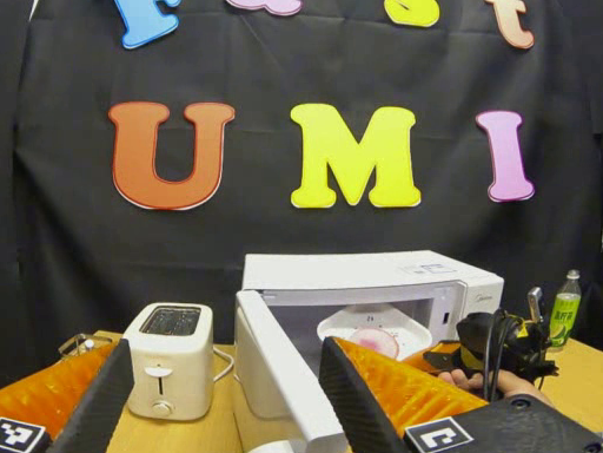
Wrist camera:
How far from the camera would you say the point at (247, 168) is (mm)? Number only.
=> 880
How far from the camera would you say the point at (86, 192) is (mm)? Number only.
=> 790
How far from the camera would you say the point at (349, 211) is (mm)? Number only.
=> 930
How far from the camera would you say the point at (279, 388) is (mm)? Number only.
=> 252
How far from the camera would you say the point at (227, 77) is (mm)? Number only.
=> 859
